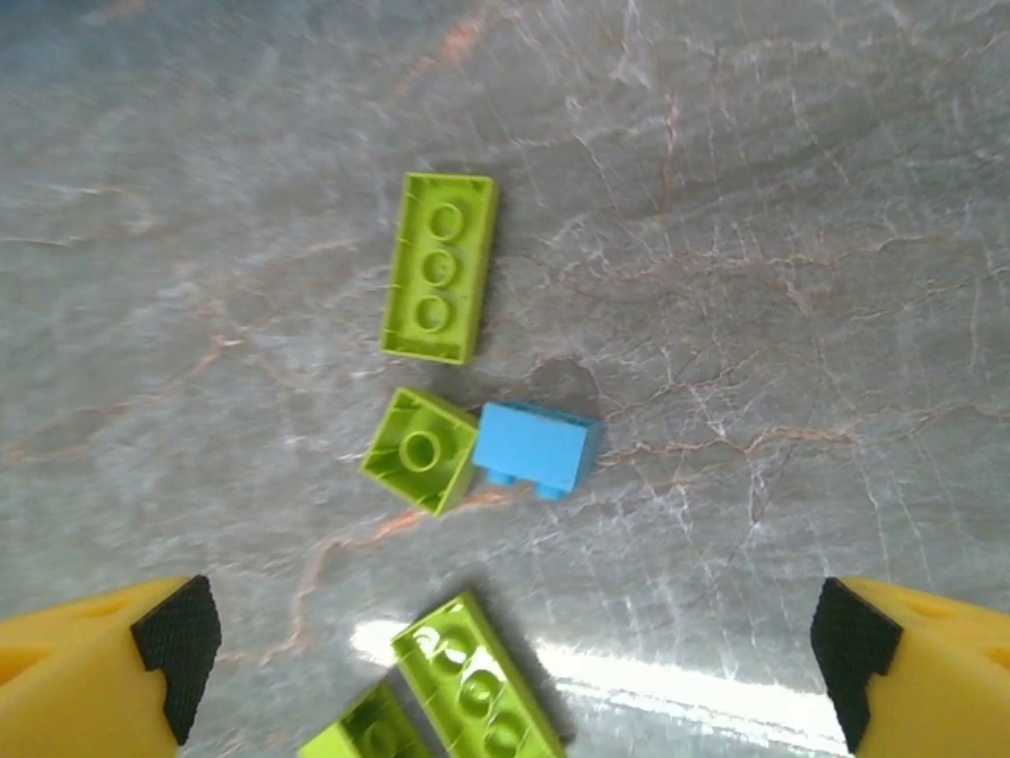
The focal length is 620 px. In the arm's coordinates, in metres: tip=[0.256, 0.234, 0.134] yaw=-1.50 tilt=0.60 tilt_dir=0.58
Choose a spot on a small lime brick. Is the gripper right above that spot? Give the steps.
Small lime brick: at (420, 450)
Spot straight below the gripper: (624, 501)
Error right in the picture ≈ -0.066 m
Error up in the picture ≈ 0.016 m
Picture right, in the arm's axes = (cos(yaw), sin(yaw)) = (cos(-1.50), sin(-1.50)) = (0.071, -0.997)
Picture up, in the arm's axes = (-sin(yaw), cos(yaw)) = (0.997, 0.071)
Move = error right × picture right + error up × picture up = -0.066 × (0.071, -0.997) + 0.016 × (0.997, 0.071) = (0.011, 0.067) m
Goal = tip + move = (0.256, 0.234) + (0.011, 0.067) = (0.267, 0.301) m
Distance to move = √(0.011² + 0.067²) = 0.068 m
Lined up (within 0.02 m)? 0.068 ≥ 0.02, so no
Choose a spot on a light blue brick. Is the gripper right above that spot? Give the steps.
Light blue brick: at (537, 447)
Spot straight below the gripper: (624, 501)
Error right in the picture ≈ -0.021 m
Error up in the picture ≈ 0.019 m
Picture right, in the arm's axes = (cos(yaw), sin(yaw)) = (cos(-1.50), sin(-1.50)) = (0.071, -0.997)
Picture up, in the arm's axes = (-sin(yaw), cos(yaw)) = (0.997, 0.071)
Move = error right × picture right + error up × picture up = -0.021 × (0.071, -0.997) + 0.019 × (0.997, 0.071) = (0.017, 0.022) m
Goal = tip + move = (0.256, 0.234) + (0.017, 0.022) = (0.273, 0.256) m
Distance to move = √(0.017² + 0.022²) = 0.028 m
Lined up (within 0.02 m)? 0.028 ≥ 0.02, so no
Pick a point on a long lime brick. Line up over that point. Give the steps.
Long lime brick: at (439, 266)
Spot straight below the gripper: (624, 501)
Error right in the picture ≈ -0.061 m
Error up in the picture ≈ 0.081 m
Picture right, in the arm's axes = (cos(yaw), sin(yaw)) = (cos(-1.50), sin(-1.50)) = (0.071, -0.997)
Picture up, in the arm's axes = (-sin(yaw), cos(yaw)) = (0.997, 0.071)
Move = error right × picture right + error up × picture up = -0.061 × (0.071, -0.997) + 0.081 × (0.997, 0.071) = (0.076, 0.067) m
Goal = tip + move = (0.256, 0.234) + (0.076, 0.067) = (0.332, 0.301) m
Distance to move = √(0.076² + 0.067²) = 0.101 m
Already lined up (within 0.02 m)? 0.101 ≥ 0.02, so no
